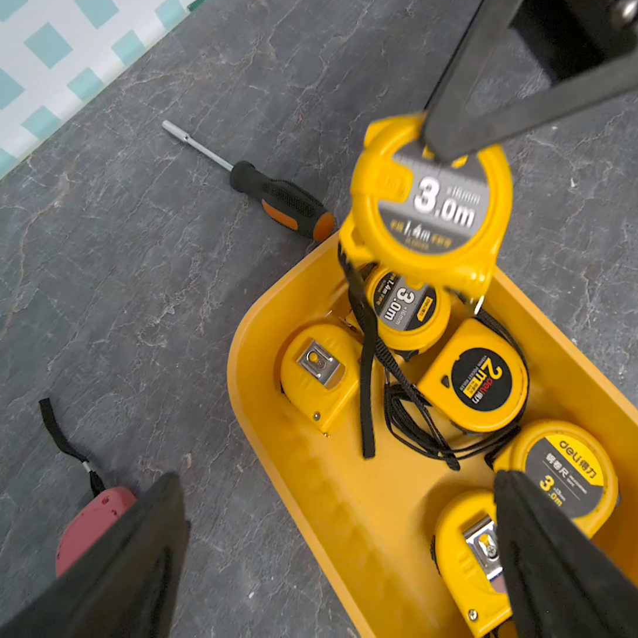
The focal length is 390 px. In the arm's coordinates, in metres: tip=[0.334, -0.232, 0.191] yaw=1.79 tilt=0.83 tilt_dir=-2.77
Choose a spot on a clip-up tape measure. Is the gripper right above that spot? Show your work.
Clip-up tape measure: at (427, 219)
Where the gripper would land: (379, 455)
Gap right in the picture ≈ 0.028 m
Gap up in the picture ≈ 0.072 m
Picture right, in the arm's axes = (cos(yaw), sin(yaw)) = (cos(1.79), sin(1.79)) = (-0.217, 0.976)
Picture up, in the arm's axes = (-sin(yaw), cos(yaw)) = (-0.976, -0.217)
Move = gap right × picture right + gap up × picture up = 0.028 × (-0.217, 0.976) + 0.072 × (-0.976, -0.217) = (-0.076, 0.012) m
Target = tip + move = (0.334, -0.232) + (-0.076, 0.012) = (0.258, -0.220) m
Length of the move = √((-0.076)² + 0.012²) = 0.077 m
Lined up (within 0.02 m)? 0.077 ≥ 0.02, so no
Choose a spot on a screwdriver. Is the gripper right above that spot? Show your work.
Screwdriver: at (290, 204)
Where the gripper would land: (379, 455)
Gap right in the picture ≈ -0.057 m
Gap up in the picture ≈ 0.163 m
Picture right, in the arm's axes = (cos(yaw), sin(yaw)) = (cos(1.79), sin(1.79)) = (-0.217, 0.976)
Picture up, in the arm's axes = (-sin(yaw), cos(yaw)) = (-0.976, -0.217)
Move = gap right × picture right + gap up × picture up = -0.057 × (-0.217, 0.976) + 0.163 × (-0.976, -0.217) = (-0.147, -0.091) m
Target = tip + move = (0.334, -0.232) + (-0.147, -0.091) = (0.187, -0.323) m
Length of the move = √((-0.147)² + (-0.091)²) = 0.173 m
Lined up (within 0.02 m)? 0.173 ≥ 0.02, so no
